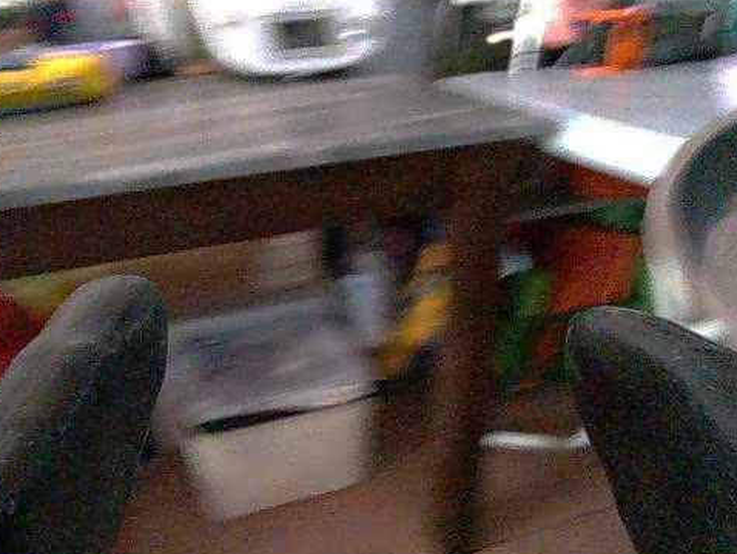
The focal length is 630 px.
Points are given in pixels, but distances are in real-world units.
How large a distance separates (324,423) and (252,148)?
538 mm

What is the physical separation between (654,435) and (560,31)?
95.9 cm

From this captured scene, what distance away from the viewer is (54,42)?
3.136 feet

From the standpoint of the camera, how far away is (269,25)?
0.898 meters

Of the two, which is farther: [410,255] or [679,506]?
[410,255]

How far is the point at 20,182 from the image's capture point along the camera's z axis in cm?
50.5

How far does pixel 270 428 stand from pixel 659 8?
904mm

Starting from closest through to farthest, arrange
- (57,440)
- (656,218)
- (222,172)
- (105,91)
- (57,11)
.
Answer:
1. (57,440)
2. (656,218)
3. (222,172)
4. (105,91)
5. (57,11)

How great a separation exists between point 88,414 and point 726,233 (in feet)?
0.756

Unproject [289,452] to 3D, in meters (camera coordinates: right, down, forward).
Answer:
(-0.129, 0.282, 0.992)

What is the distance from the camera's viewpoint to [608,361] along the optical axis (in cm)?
9.3

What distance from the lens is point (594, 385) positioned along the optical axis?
0.097 metres

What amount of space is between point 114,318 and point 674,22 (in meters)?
1.148

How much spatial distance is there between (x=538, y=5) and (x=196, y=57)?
554mm

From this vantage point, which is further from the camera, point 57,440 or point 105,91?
point 105,91

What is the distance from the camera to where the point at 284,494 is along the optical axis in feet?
3.420

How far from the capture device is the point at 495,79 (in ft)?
2.959

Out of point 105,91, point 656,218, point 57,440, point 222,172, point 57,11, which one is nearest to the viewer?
point 57,440

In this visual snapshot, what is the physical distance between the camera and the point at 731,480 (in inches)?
2.64

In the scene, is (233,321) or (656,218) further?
(233,321)

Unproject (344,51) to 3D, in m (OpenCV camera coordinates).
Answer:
(-0.036, -0.330, 0.913)

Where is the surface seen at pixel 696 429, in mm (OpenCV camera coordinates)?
(37, 17, 73)

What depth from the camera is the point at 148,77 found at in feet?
3.193
